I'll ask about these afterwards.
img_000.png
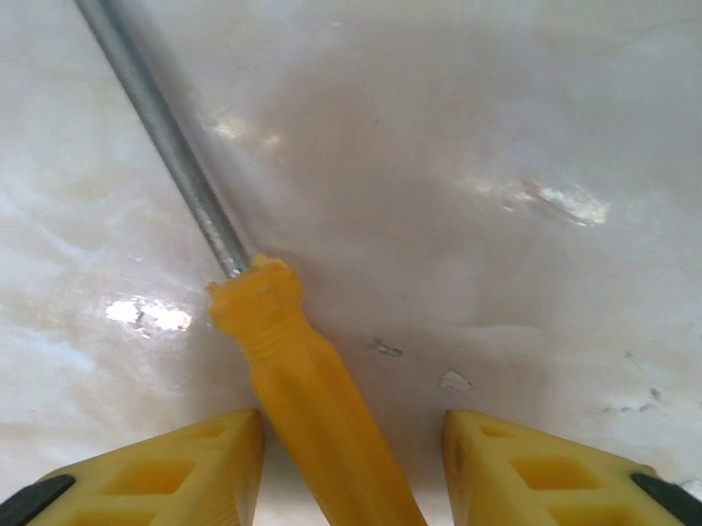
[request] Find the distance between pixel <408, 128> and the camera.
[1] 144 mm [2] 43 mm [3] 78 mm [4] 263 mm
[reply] 3
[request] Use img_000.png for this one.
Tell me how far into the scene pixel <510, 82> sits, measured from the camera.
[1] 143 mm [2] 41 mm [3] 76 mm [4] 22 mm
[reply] 3
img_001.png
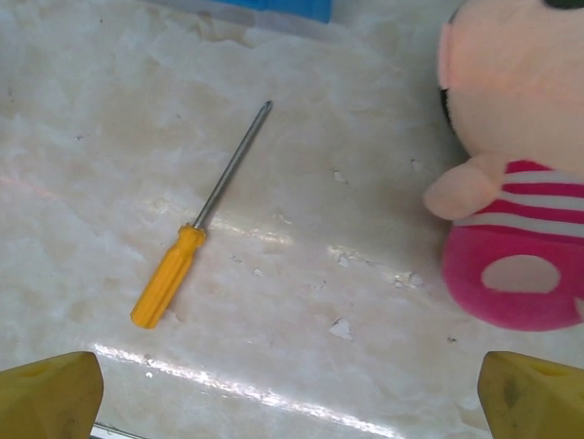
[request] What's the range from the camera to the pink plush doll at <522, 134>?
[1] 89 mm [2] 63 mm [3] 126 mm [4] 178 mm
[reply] 4
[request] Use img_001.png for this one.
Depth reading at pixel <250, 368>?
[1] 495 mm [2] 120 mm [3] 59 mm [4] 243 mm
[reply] 4
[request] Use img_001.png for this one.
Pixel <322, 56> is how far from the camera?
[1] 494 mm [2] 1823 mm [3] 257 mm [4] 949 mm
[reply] 3
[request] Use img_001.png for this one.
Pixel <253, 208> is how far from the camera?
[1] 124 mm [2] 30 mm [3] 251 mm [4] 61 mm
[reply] 3
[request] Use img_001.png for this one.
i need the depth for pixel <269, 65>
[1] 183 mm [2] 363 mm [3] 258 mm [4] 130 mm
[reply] 3
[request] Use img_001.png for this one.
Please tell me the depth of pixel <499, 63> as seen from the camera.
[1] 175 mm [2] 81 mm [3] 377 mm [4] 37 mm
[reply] 1
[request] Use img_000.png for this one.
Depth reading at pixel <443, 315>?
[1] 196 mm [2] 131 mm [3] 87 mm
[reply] 3
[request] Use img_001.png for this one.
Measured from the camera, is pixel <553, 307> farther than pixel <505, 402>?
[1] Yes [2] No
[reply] 1
